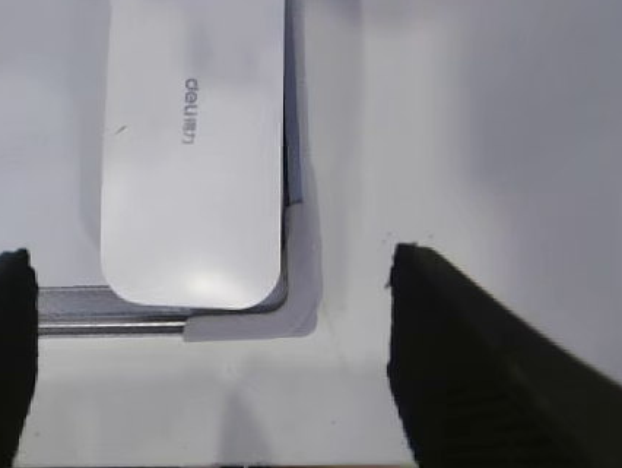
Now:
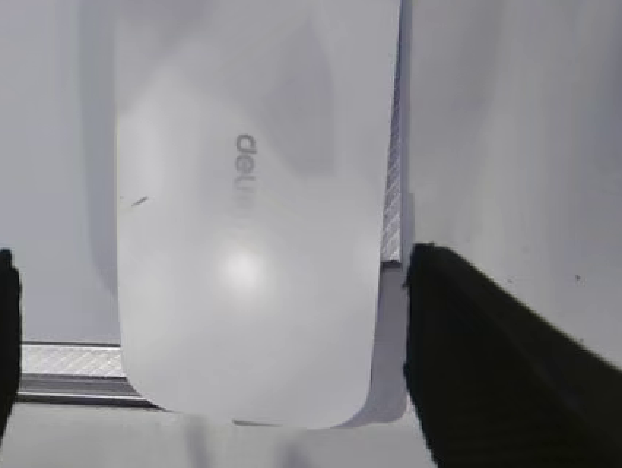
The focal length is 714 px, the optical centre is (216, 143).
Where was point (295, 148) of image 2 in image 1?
[223, 86]
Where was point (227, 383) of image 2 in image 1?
[178, 270]
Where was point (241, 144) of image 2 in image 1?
[188, 84]
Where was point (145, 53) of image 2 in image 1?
[127, 34]
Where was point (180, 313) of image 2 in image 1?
[145, 213]
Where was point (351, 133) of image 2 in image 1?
[258, 74]
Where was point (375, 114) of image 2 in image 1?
[273, 62]
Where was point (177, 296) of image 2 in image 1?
[143, 199]
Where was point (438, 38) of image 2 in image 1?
[321, 57]
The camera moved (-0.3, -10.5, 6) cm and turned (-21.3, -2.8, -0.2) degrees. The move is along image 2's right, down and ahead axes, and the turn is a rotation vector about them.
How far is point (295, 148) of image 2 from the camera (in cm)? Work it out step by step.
In image 1: (223, 86)
Lens distortion: small
With the camera's turn undone = (223, 86) rotated by (21.3, 2.8, 0.2) degrees = (262, -203)
Shift in y = -203 - 148 = -351 px
Pixels from centre = -203 - 143 = -346 px
Depth = (focal length * move down - pixels from centre * move ahead) / shift = (714 * (-10.5) - (-346) * 6) / (-351) = (-7497 - (-2076)) / (-351) = -5421 / (-351) = 15.4 cm
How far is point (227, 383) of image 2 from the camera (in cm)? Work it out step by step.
In image 1: (178, 270)
Lens distortion: small
With the camera's turn undone = (178, 270) rotated by (21.3, 2.8, 0.2) degrees = (213, 1)
Shift in y = 1 - 383 = -382 px
Pixels from centre = 1 - 143 = -142 px
Depth = (focal length * move down - pixels from centre * move ahead) / shift = (714 * (-10.5) - (-142) * 6) / (-382) = (-7497 - (-852)) / (-382) = -6645 / (-382) = 17.4 cm
